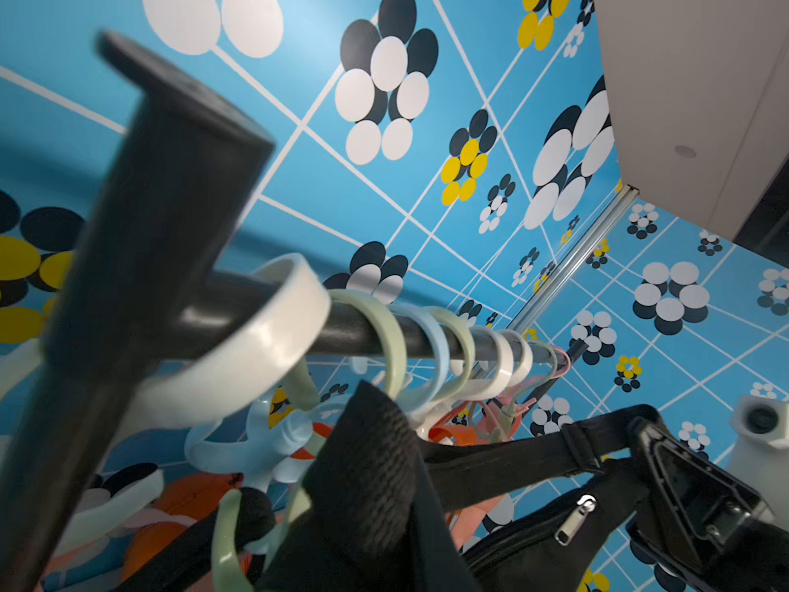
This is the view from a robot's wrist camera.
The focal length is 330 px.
How far do the arm's fingertips sit from the strap at (602,434)?
A. 8.8 inches
B. 14.7 inches
A
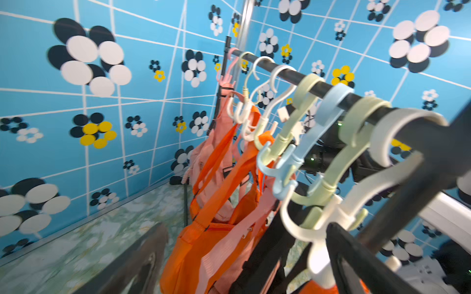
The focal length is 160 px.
How far do the arm's fingertips sit from the orange bag at (200,236)?
A. 6.1 inches
B. 3.5 inches
C. 18.6 inches
D. 10.7 inches
D
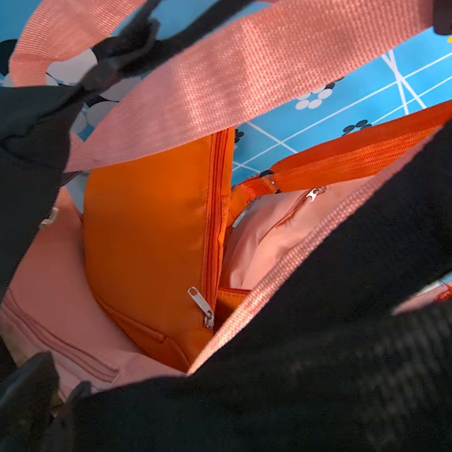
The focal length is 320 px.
How far do the arm's fingertips sit from the orange webbing strap at (356,155)?
A. 9.0 inches
B. 17.3 inches
A
